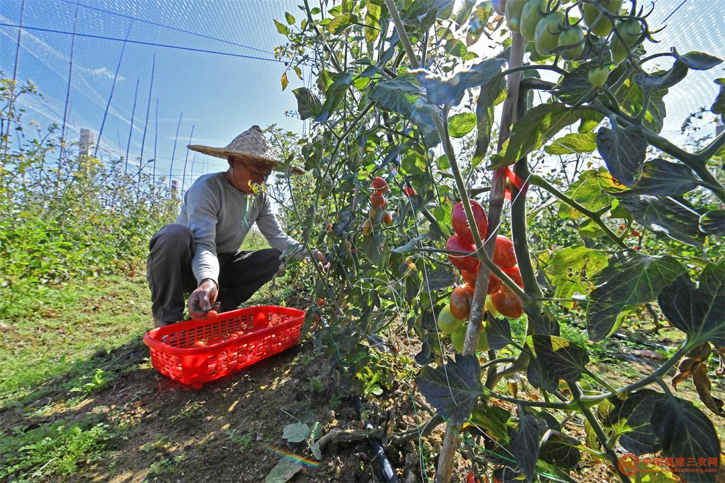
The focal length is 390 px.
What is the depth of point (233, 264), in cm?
144.5
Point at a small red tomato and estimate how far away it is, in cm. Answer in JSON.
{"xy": [464, 221], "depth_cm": 47.2}
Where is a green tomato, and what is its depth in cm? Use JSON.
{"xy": [548, 33], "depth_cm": 36.8}
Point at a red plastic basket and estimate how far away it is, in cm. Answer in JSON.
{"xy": [225, 352], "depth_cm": 96.9}
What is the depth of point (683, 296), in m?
0.37
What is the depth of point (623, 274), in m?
0.41
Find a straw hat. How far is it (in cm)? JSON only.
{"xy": [247, 149], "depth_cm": 118.7}
